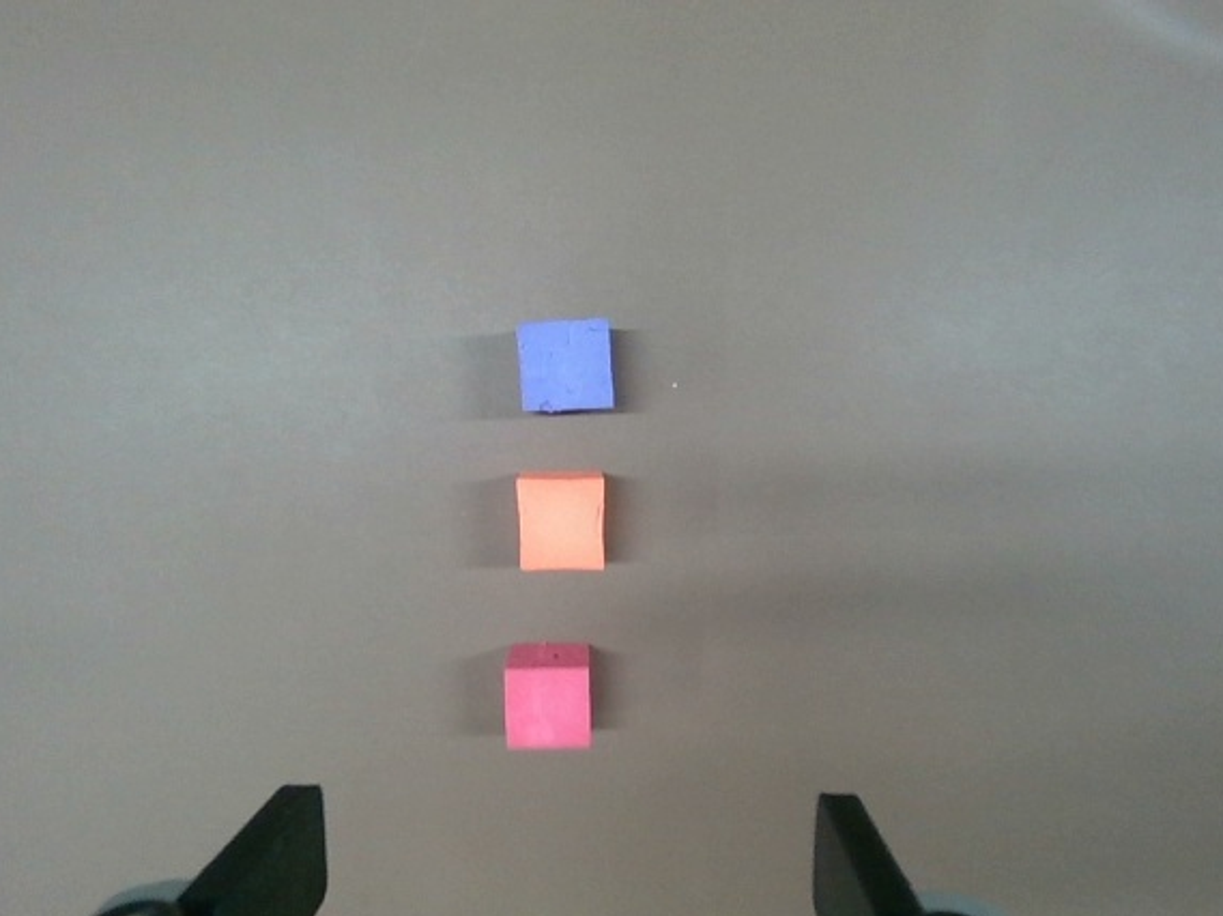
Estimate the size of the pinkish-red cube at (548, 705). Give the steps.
Actual size ≈ 7.6 cm
Edges: (548, 643), (548, 747)
Apparent size = 747 - 643 = 104 px
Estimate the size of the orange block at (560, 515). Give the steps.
Actual size ≈ 6.5 cm
Edges: (559, 474), (562, 568)
Apparent size = √((562 - 559)² + (568 - 474)²) = 94 px
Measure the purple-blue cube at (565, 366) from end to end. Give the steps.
Actual size ≈ 6.0 cm
Edges: (521, 369), (611, 363)
Apparent size = √((611 - 521)² + (369 - 363)²) = 90 px
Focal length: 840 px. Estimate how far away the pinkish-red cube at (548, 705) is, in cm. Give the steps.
Depth = focal length · actual size / apparent size = 840 · 7.6 / 104 = 61.4 cm
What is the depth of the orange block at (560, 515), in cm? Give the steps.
Depth = focal length · actual size / apparent size = 840 · 6.5 / 94 = 58.1 cm
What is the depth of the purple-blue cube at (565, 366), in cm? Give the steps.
Depth = focal length · actual size / apparent size = 840 · 6.0 / 90 = 56.0 cm
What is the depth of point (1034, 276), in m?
0.623
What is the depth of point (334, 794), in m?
0.650
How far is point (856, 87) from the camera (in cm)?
59.7
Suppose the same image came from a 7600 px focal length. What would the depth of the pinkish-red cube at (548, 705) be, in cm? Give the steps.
Depth = focal length · actual size / apparent size = 7600 · 7.6 / 104 = 555.4 cm
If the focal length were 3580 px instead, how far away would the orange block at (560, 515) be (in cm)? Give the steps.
Depth = focal length · actual size / apparent size = 3580 · 6.5 / 94 = 247.6 cm
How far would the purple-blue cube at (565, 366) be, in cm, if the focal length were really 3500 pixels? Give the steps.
Depth = focal length · actual size / apparent size = 3500 · 6.0 / 90 = 233.3 cm
